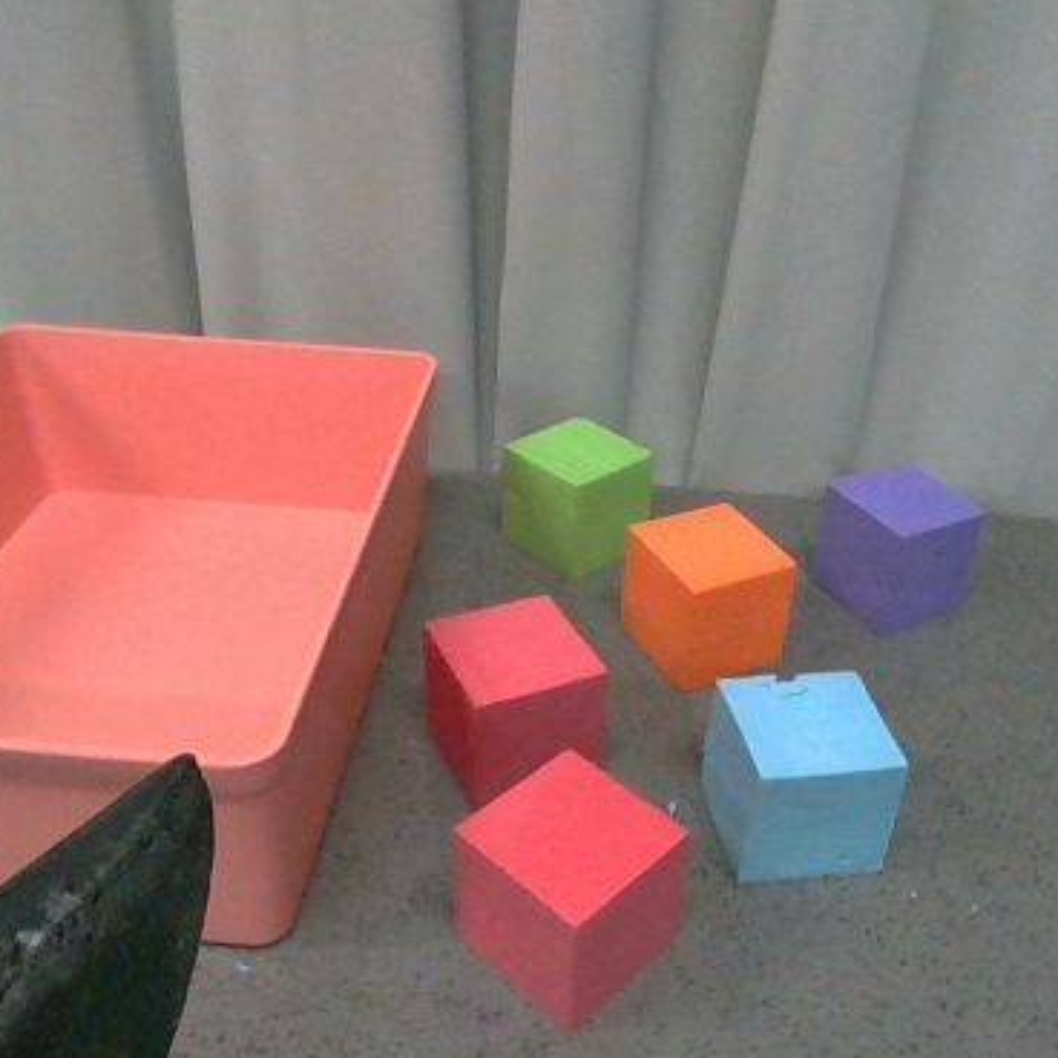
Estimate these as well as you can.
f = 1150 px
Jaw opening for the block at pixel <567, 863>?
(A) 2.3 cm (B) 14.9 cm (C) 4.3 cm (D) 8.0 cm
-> (D) 8.0 cm
